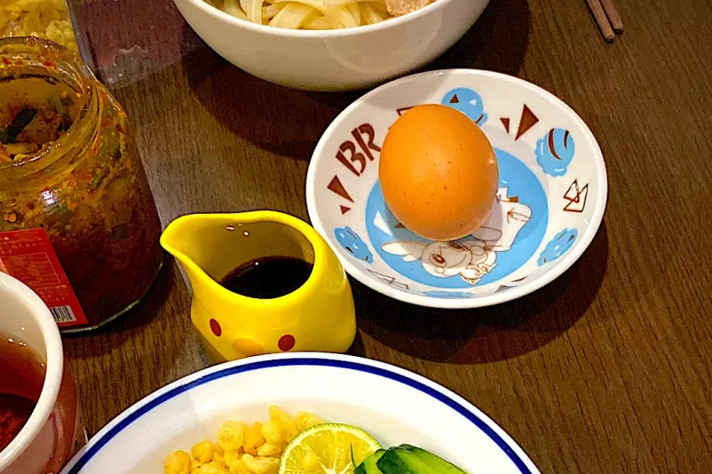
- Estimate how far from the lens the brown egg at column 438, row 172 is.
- 473 mm
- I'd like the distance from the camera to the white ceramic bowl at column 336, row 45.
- 485 mm
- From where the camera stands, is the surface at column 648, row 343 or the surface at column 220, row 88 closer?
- The surface at column 648, row 343
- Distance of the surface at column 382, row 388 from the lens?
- 438 mm
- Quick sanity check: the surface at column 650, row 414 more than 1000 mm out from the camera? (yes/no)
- No
